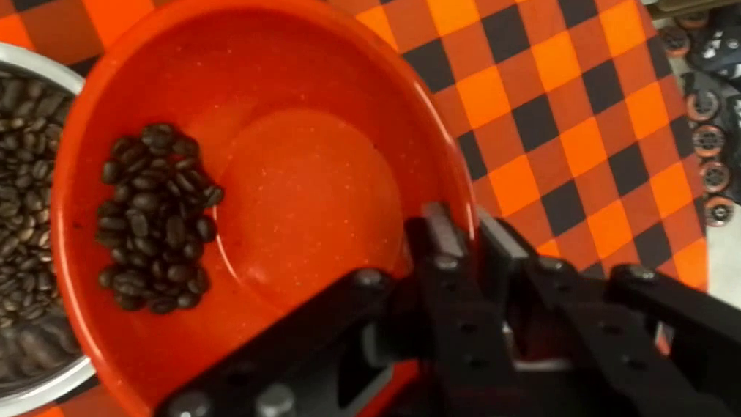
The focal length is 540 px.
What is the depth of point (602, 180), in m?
0.488
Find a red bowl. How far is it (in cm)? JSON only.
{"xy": [247, 64], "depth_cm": 19.9}
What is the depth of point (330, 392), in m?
0.102
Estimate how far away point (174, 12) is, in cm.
17.1
